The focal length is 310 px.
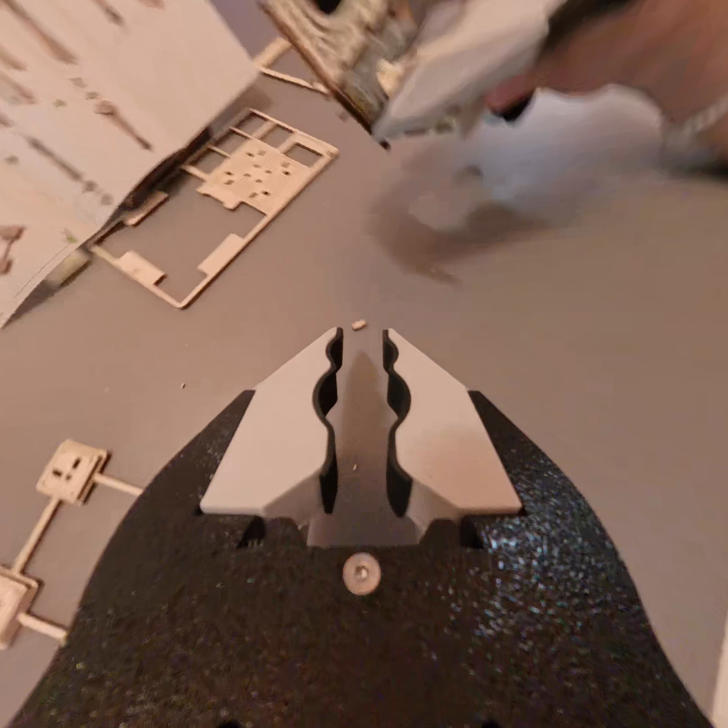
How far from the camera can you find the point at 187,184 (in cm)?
22.7

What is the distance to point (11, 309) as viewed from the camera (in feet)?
0.613

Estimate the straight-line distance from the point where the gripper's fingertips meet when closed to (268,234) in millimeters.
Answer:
115

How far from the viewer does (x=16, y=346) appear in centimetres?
18.5

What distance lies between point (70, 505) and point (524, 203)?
32.5cm

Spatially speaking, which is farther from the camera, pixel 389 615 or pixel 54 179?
pixel 54 179

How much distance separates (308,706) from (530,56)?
0.187 meters

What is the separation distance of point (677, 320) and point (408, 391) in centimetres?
19.4

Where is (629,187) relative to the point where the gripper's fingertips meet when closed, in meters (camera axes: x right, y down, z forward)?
(0.189, -0.111, 0.065)

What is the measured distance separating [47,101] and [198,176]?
0.264ft

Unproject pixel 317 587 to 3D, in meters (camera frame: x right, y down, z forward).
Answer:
(-0.007, 0.035, 0.048)

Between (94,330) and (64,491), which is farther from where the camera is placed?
(94,330)

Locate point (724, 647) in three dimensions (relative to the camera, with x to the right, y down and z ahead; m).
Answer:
(0.152, 0.119, 0.129)

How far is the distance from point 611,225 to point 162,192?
315mm

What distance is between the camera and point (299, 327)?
186 mm

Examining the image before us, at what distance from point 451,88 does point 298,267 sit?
0.400 ft

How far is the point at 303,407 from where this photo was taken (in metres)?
0.089

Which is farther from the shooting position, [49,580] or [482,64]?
[49,580]

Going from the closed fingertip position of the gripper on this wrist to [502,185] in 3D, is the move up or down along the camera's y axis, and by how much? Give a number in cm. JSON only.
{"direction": "up", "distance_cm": 11.5}

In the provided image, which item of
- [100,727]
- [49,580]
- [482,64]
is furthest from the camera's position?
[49,580]

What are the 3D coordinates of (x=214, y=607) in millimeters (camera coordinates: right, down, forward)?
(-22, 37, 46)

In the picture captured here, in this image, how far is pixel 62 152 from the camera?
18.7cm

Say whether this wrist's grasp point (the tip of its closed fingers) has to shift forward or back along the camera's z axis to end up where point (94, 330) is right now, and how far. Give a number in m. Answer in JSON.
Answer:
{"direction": "forward", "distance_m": 0.035}

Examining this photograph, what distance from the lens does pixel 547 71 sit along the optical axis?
159 millimetres

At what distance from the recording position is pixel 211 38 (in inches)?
8.58

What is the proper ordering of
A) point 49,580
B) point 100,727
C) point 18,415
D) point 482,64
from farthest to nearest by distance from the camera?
point 18,415 → point 49,580 → point 482,64 → point 100,727

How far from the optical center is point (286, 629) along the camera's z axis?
0.144 feet
